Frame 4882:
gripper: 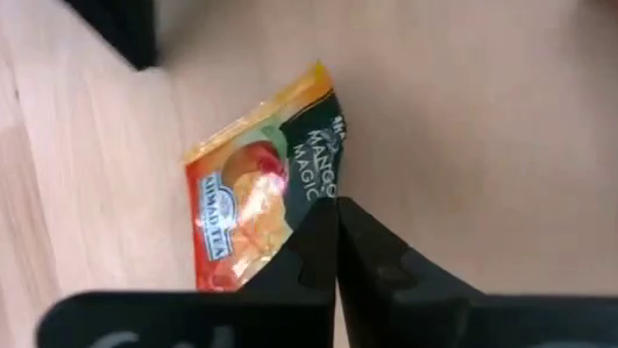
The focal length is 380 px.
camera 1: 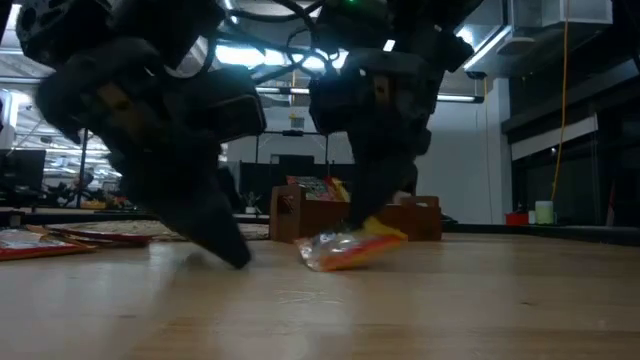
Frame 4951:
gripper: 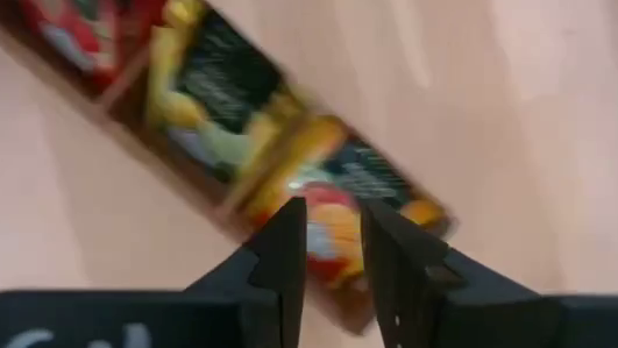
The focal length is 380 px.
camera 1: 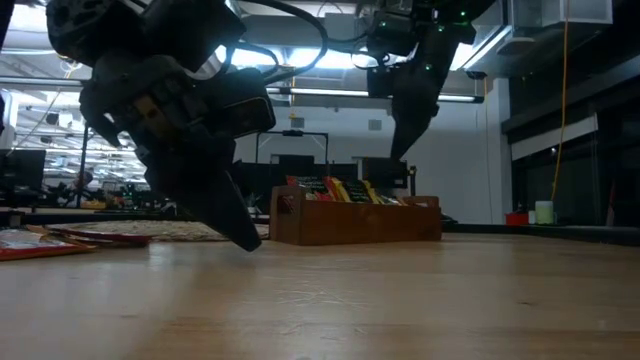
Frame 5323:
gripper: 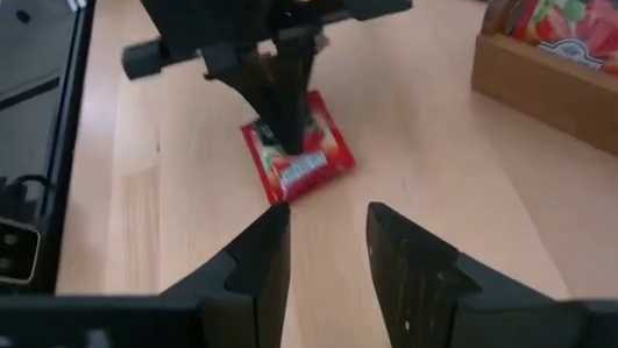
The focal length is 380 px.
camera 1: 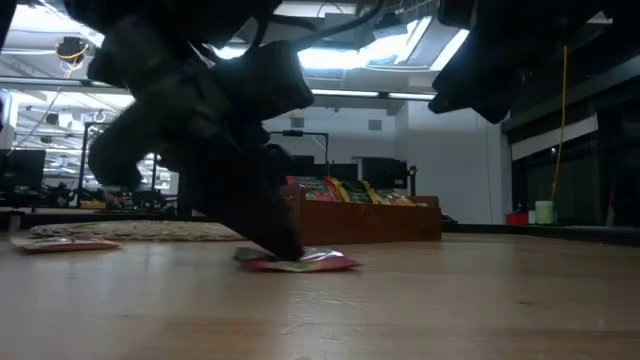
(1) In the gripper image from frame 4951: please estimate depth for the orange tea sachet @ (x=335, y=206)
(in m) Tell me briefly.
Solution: The range from the camera to the orange tea sachet @ (x=335, y=206) is 0.168 m.
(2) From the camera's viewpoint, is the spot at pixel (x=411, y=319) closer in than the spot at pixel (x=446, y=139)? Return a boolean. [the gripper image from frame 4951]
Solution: True
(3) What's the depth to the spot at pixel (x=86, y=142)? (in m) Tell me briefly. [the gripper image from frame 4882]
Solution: The distance between the lens and the spot at pixel (x=86, y=142) is 0.173 m.
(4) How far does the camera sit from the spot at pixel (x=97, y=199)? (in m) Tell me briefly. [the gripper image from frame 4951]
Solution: The estimated depth of the spot at pixel (x=97, y=199) from the camera is 0.221 m.
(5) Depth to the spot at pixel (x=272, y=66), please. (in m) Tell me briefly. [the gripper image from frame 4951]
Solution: The spot at pixel (x=272, y=66) is at a depth of 0.144 m.
